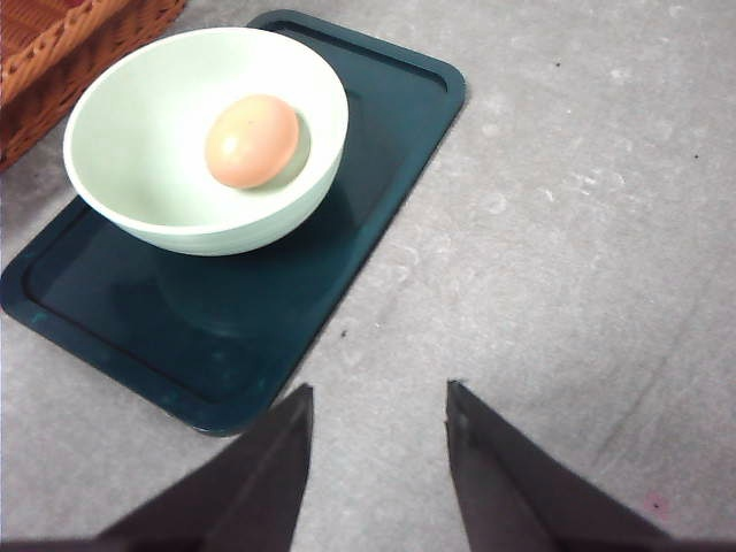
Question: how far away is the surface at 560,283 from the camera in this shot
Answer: 273mm from the camera.

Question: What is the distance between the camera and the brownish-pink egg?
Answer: About 266mm.

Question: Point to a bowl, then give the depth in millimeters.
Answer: 150,197, 270mm

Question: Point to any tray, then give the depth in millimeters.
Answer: 381,127, 322mm

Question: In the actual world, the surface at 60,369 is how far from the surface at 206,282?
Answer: roughly 79mm

